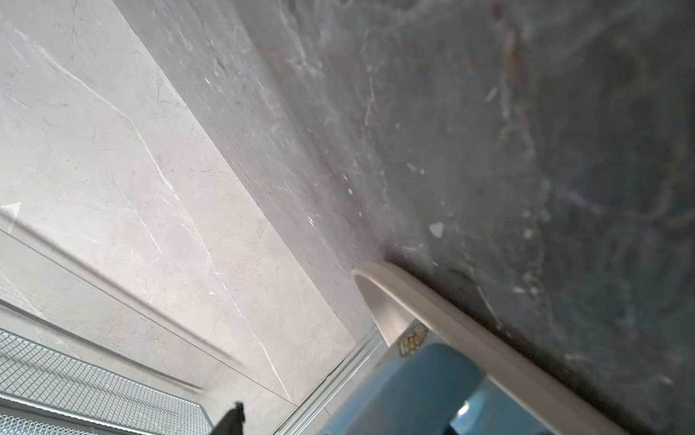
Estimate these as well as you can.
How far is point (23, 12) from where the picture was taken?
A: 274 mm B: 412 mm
A
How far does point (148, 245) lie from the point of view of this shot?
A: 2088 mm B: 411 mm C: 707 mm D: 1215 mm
B
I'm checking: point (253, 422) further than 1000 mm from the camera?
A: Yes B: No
B
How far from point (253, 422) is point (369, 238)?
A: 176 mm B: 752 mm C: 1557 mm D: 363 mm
B
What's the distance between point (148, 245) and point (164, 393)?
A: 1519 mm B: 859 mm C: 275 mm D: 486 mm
C
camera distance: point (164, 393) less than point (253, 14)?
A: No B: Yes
A
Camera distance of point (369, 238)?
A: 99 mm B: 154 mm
B
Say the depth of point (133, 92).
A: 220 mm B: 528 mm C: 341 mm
C
